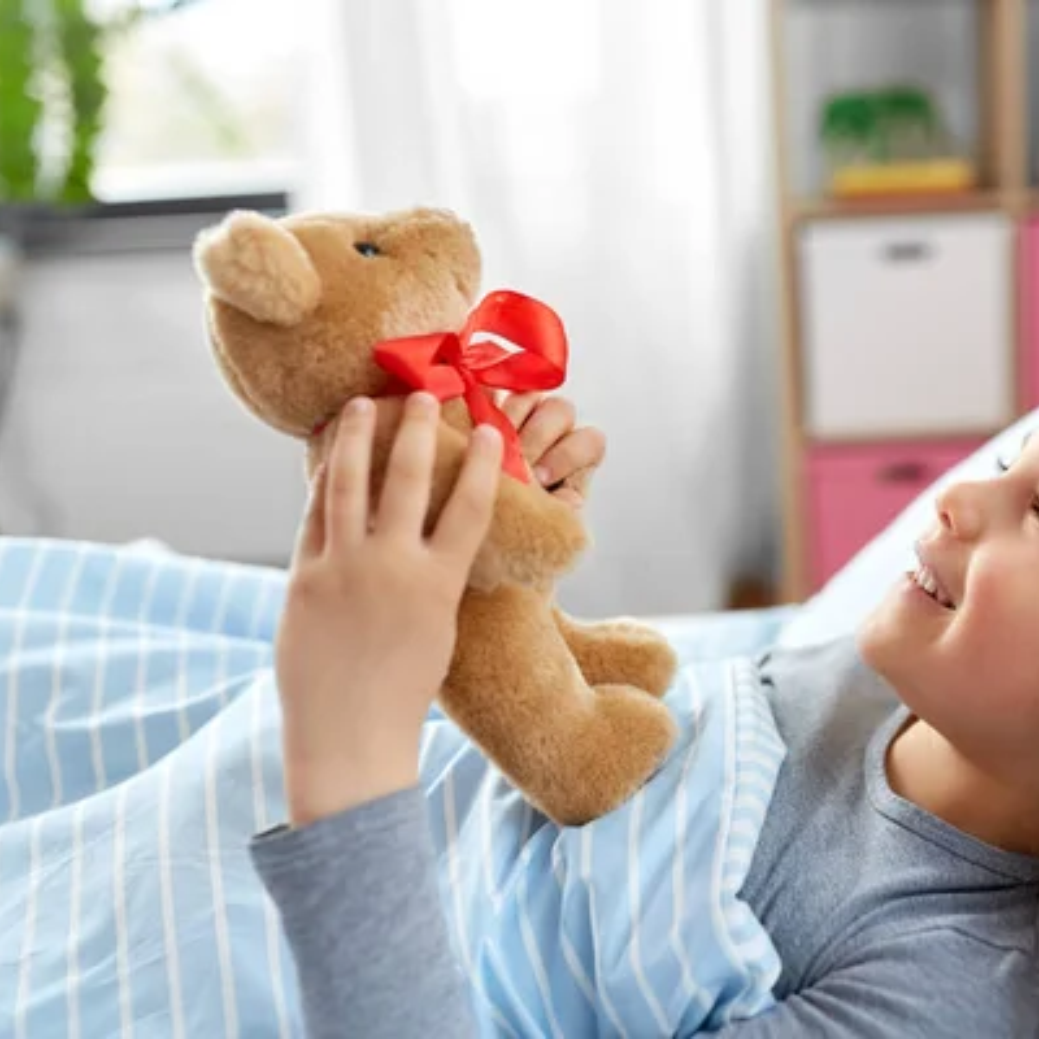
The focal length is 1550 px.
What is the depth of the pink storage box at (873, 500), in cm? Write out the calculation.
Edge pixels: (812, 587), (980, 437)
True span ≈ 34.6 cm
Apparent span = √((980 − 812)² + (587 − 437)²) = 225 px
Depth = focal length × true span ÷ apparent span = 1550 × 34.6 ÷ 225 = 238.4 cm
